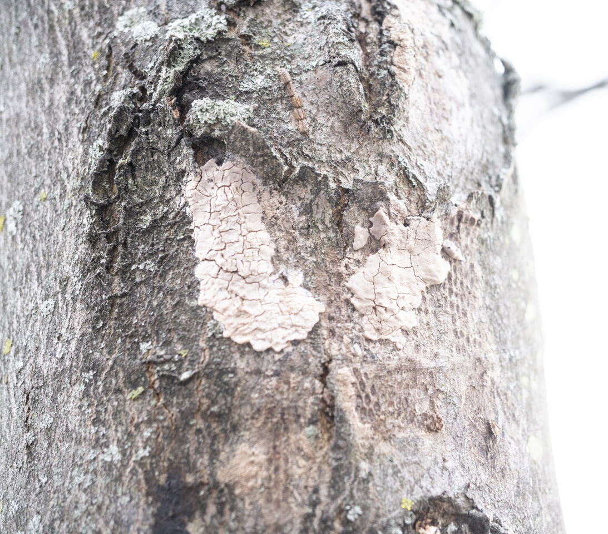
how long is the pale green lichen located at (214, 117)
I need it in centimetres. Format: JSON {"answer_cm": 1.1}
